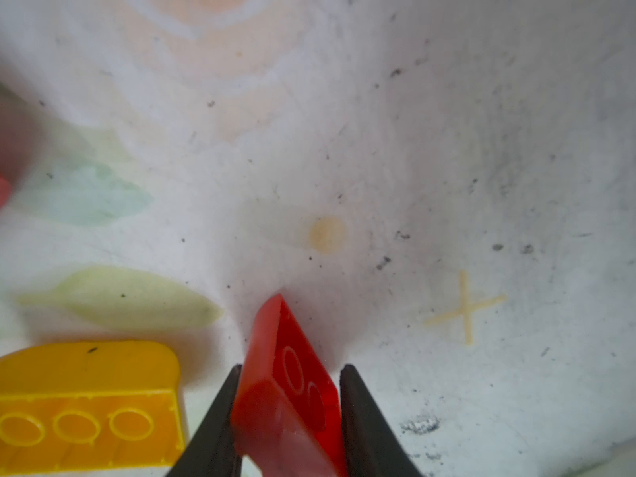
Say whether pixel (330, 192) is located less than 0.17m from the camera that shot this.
yes
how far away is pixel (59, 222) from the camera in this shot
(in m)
about 0.074m
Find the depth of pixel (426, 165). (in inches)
about 3.4in
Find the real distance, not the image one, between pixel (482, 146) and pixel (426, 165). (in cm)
about 1.8cm
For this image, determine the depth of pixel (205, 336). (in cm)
about 9.6cm
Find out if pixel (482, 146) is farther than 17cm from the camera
no
